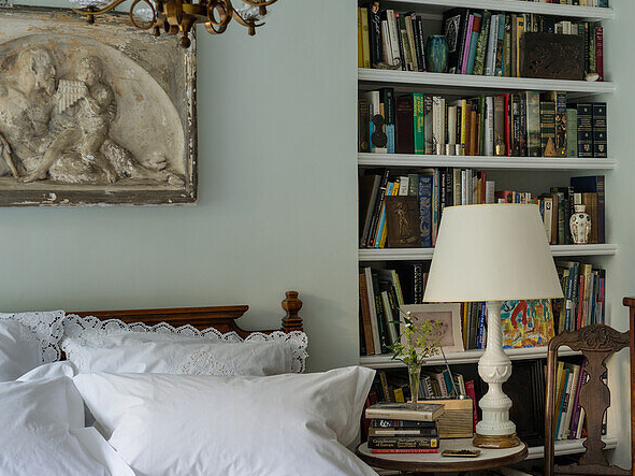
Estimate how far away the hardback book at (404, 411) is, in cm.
340.0
